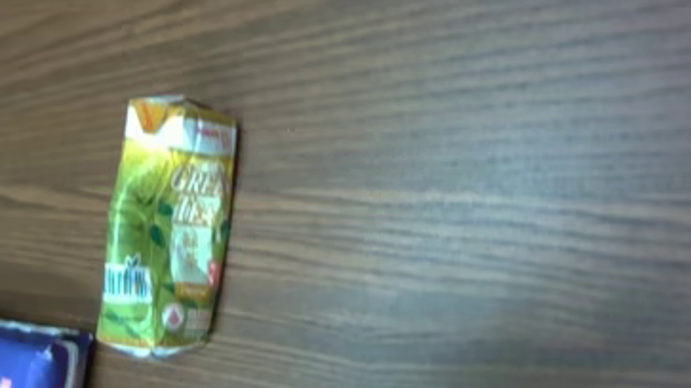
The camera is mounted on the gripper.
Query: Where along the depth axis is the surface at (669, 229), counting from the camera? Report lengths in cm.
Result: Roughly 31.0cm.
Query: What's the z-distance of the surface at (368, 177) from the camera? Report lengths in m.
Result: Roughly 0.343m.
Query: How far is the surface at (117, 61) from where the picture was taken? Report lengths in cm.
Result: Roughly 38.7cm.
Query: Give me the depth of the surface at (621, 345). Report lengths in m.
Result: Roughly 0.307m.
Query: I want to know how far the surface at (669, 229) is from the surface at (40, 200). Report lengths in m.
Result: Roughly 0.359m.
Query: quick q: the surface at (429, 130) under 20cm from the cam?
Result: No.
